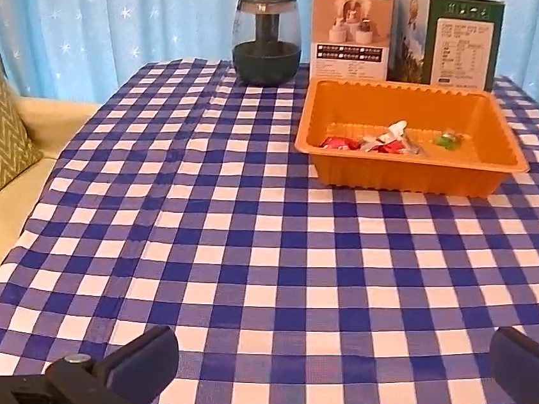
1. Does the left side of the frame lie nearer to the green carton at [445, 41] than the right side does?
no
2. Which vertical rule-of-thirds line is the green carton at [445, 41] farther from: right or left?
left
